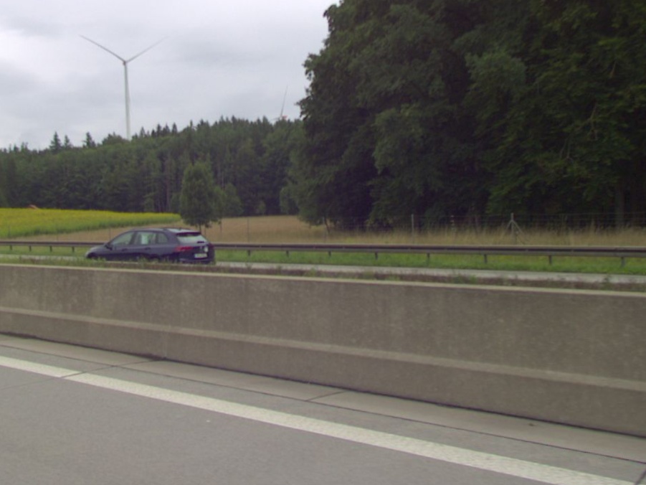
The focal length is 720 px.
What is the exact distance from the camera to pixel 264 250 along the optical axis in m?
18.0

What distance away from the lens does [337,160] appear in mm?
72361

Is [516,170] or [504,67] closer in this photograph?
[504,67]

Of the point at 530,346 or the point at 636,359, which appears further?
the point at 530,346

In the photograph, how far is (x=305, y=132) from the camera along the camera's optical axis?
6904 cm

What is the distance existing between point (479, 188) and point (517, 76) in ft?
35.3

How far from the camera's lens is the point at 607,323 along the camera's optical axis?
223 inches

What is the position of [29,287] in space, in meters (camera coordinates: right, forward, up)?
(-4.13, 9.58, -0.63)

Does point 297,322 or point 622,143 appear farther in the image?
point 622,143

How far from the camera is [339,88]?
198ft

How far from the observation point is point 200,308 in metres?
7.83

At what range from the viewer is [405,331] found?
6.56 meters

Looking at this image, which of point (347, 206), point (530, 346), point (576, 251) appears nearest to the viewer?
point (530, 346)

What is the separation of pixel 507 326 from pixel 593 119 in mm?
41009

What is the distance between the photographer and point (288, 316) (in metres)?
7.21

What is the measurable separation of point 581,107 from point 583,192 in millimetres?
4898

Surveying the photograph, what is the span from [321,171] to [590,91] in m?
28.8

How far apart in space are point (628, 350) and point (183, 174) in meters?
71.1

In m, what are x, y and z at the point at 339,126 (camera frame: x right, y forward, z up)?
(1.34, 66.48, 10.34)

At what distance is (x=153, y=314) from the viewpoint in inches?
322

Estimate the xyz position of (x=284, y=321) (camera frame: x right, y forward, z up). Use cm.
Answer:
(-40, 720, -77)

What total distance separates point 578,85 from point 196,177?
42.2 metres

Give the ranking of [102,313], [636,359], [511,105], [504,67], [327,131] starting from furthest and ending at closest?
[327,131] → [511,105] → [504,67] → [102,313] → [636,359]
